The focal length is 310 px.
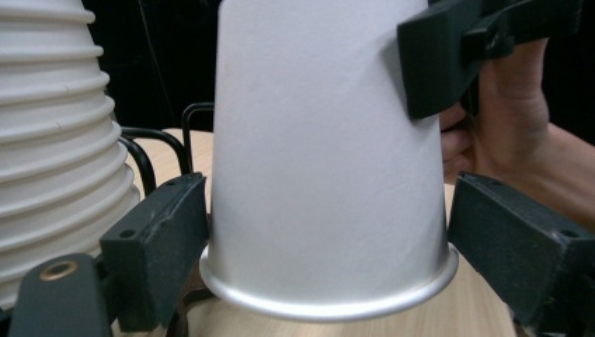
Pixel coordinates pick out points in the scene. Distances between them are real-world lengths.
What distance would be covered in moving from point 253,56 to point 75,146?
89 mm

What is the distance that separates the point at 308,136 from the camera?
0.237 feet

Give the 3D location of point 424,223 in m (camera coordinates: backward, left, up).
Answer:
(-0.082, -0.034, -0.015)

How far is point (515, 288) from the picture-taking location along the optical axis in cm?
7.1

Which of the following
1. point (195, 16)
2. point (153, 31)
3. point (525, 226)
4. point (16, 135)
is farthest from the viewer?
point (153, 31)

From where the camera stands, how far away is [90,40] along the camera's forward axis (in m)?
0.126

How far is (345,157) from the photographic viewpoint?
0.073 m

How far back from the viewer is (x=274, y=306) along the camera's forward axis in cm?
7.7

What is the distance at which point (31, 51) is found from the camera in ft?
0.323

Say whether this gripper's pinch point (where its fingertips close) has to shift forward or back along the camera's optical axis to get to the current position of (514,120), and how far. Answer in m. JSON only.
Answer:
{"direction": "forward", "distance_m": 0.043}

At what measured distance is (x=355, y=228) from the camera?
2.93 inches

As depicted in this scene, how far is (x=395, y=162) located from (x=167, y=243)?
0.058 metres

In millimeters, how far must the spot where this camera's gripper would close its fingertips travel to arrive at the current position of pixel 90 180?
94

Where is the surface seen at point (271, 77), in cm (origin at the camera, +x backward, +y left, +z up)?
(-7.3, 0.6, 2.2)

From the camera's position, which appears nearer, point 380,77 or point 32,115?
point 380,77

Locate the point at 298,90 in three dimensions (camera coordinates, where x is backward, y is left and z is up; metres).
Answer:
(-0.071, 0.000, 0.018)

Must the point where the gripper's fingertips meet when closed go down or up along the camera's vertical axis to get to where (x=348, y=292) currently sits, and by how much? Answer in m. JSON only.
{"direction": "down", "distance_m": 0.023}

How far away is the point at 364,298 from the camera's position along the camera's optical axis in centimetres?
7.6

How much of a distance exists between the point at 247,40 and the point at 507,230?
7.8 cm

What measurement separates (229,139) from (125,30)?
5.334ft

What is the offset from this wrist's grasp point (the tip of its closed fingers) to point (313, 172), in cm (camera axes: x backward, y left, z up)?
(4.0, 0.6, 0.7)

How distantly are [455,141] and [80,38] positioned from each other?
0.187 m

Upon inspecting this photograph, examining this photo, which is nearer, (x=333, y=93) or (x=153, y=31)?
(x=333, y=93)

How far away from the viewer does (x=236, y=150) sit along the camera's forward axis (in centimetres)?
8.0

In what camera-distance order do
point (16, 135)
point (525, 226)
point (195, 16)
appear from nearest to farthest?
point (525, 226) → point (16, 135) → point (195, 16)

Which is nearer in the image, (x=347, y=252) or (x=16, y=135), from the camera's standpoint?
(x=347, y=252)

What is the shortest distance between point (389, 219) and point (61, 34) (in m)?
0.128
